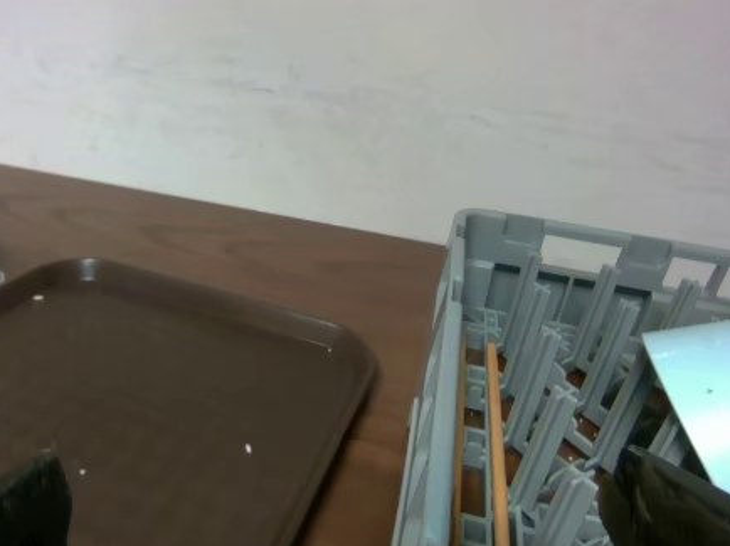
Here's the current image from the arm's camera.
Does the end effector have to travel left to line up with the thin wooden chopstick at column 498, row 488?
No.

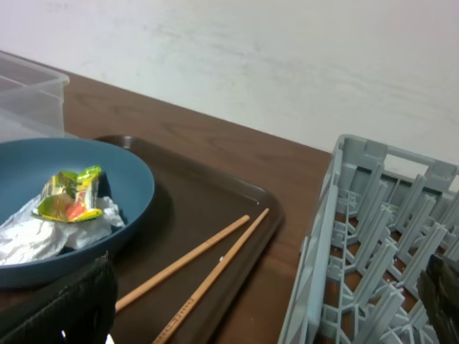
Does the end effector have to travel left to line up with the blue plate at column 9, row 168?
Yes.

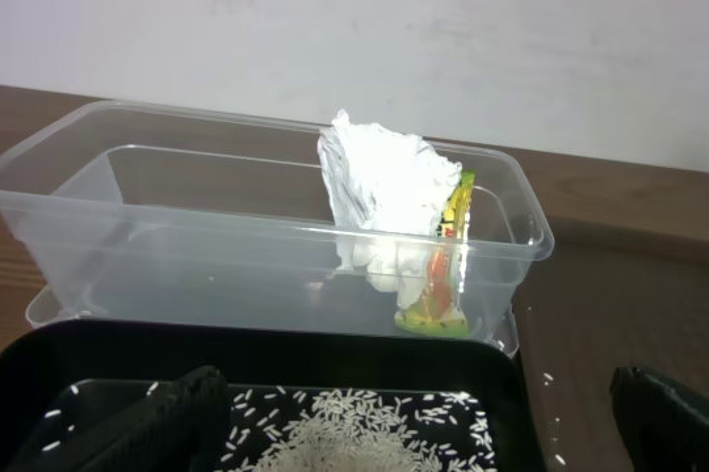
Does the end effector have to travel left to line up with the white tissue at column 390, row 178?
Yes.

